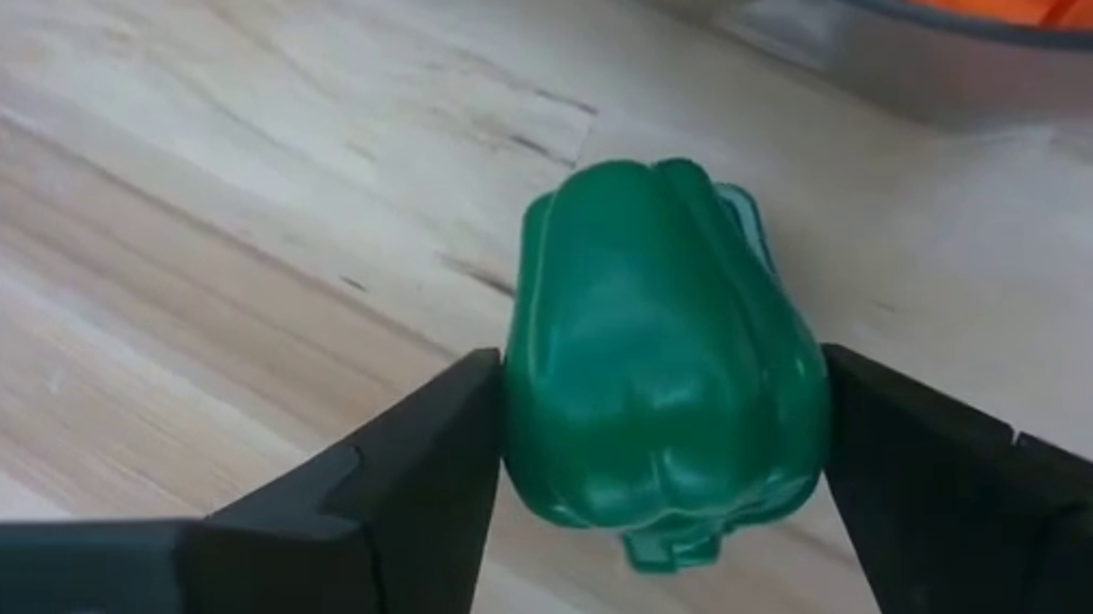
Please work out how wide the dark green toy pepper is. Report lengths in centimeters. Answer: 4.1
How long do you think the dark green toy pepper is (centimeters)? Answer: 5.8
